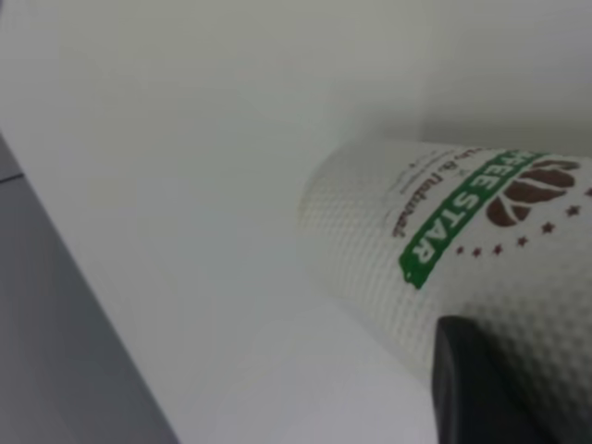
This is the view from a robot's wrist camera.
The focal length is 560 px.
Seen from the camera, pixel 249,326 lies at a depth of 35.0 cm.
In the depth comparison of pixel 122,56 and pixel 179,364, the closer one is pixel 122,56.
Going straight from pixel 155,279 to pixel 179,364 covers 7.3 cm.
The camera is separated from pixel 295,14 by 23.7 cm.
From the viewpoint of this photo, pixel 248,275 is 33.0 cm away.
